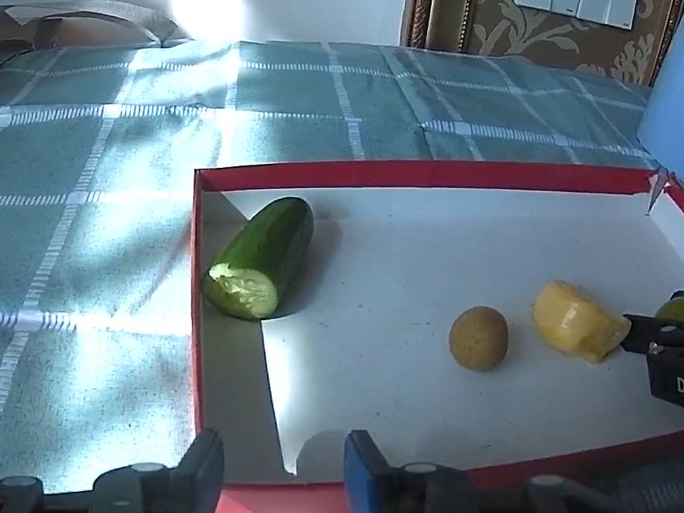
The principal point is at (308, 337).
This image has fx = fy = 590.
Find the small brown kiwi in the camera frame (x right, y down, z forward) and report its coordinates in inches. (3.2, 0.6, 9.2)
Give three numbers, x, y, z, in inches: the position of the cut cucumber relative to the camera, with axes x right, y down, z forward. (-0.4, -0.7, 10.1)
